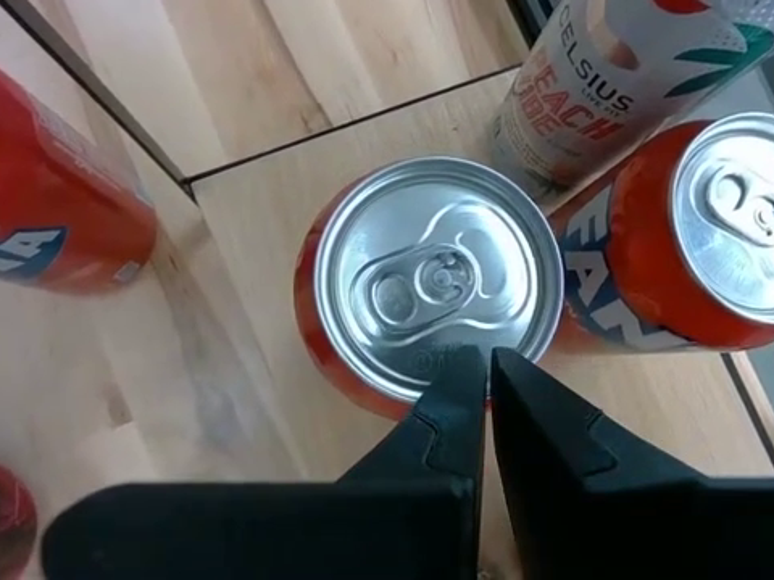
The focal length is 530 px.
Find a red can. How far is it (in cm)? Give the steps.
Pixel: (710, 239)
Endpoints: (703, 121), (709, 346)
Size in the image = sqrt((709 - 703)**2 + (346 - 121)**2) = 225 px
Real size ~ 5.7 cm
Depth = focal length * real size / size in the image = 530 * 5.7 / 225 = 13.4 cm
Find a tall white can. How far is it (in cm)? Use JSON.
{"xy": [634, 57], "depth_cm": 13.5}
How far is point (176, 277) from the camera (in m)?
0.261
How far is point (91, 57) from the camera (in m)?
0.269
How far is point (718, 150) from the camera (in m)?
0.131
